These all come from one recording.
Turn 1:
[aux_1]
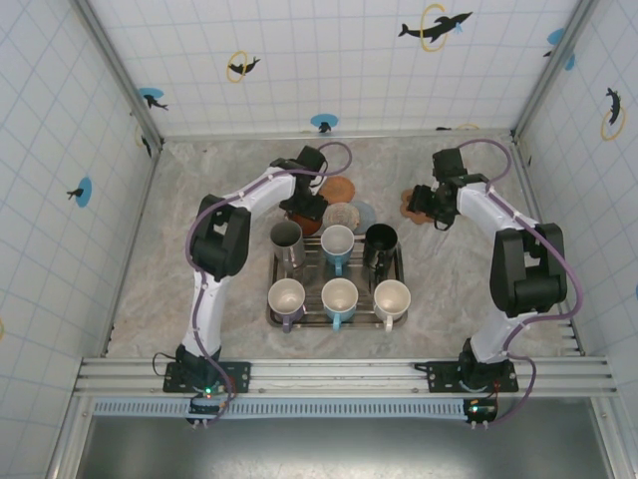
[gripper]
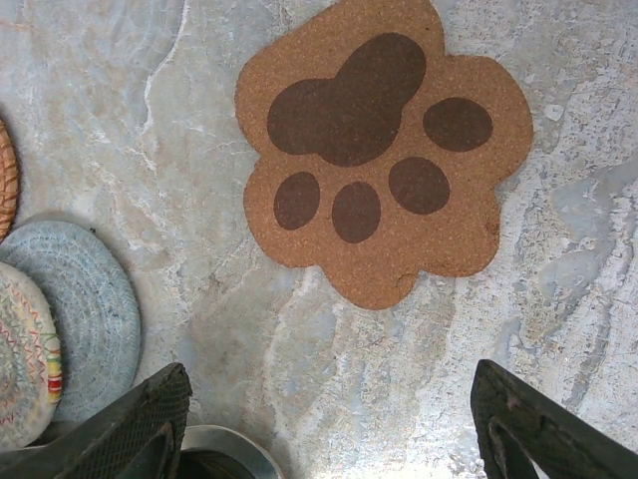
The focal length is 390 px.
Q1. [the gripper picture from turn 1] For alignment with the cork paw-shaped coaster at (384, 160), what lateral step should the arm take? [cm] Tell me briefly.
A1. 2.1 centimeters right, more or less.

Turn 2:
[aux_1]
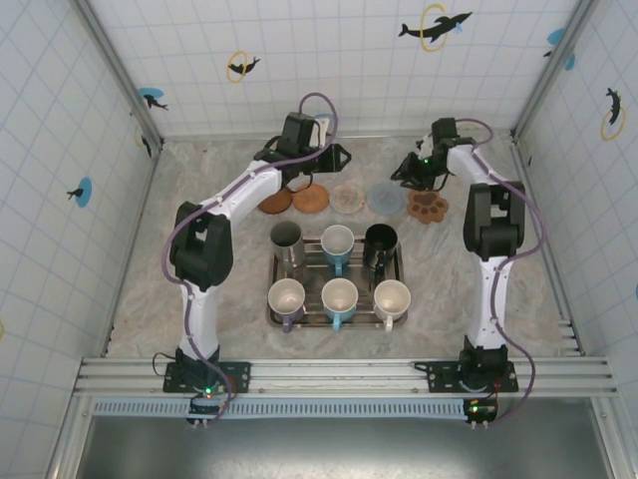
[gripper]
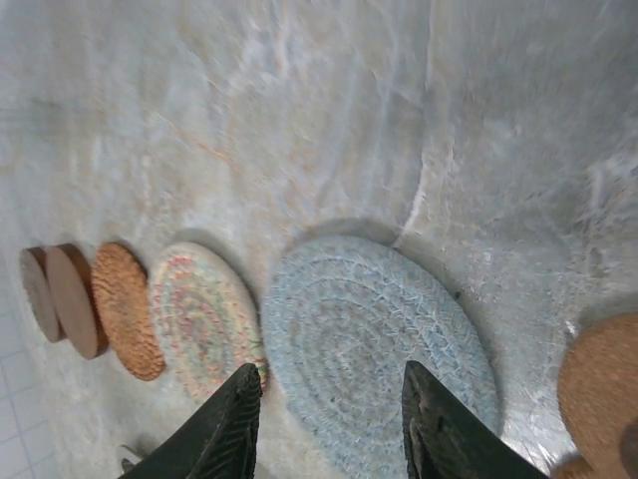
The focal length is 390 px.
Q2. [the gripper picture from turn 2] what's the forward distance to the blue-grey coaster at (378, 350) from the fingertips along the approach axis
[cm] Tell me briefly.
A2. Roughly 3.9 centimeters ahead of the tips.

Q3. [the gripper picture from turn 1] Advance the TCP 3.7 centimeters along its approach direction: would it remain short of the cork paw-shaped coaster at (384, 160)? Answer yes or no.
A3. yes

